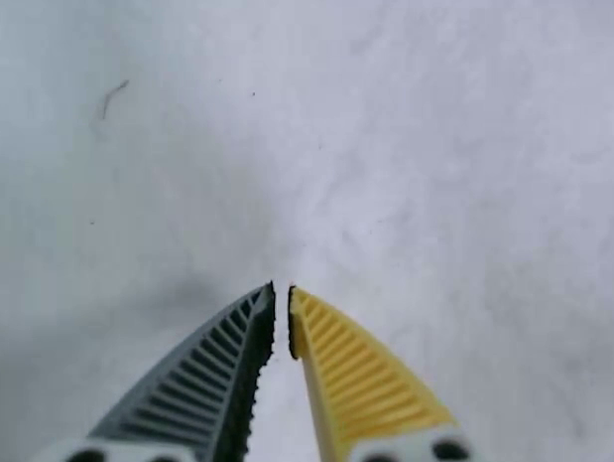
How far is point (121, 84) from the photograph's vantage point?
151 mm

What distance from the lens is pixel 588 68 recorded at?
168 millimetres

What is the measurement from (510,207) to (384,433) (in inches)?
4.21

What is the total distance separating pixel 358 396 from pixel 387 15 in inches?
5.31

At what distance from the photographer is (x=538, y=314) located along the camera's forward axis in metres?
0.15

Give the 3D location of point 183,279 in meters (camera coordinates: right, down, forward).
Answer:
(-0.040, 0.016, 0.145)

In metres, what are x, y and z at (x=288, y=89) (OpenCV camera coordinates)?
(-0.007, -0.049, 0.156)

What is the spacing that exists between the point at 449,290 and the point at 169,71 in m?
0.12

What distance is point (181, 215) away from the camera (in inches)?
5.81

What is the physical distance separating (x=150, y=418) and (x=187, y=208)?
79 millimetres

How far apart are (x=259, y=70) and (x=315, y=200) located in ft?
0.16

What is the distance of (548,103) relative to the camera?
0.541 ft

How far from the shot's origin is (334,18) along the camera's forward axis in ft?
0.53

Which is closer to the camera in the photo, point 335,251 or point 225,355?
point 225,355

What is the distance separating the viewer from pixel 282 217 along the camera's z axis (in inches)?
5.94

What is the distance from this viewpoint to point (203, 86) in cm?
15.4

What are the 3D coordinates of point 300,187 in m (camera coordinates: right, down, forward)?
(-0.002, -0.015, 0.153)

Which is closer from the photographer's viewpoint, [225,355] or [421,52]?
[225,355]

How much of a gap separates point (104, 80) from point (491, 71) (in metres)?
0.14

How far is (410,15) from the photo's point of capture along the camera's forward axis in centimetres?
16.4

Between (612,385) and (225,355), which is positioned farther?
(612,385)
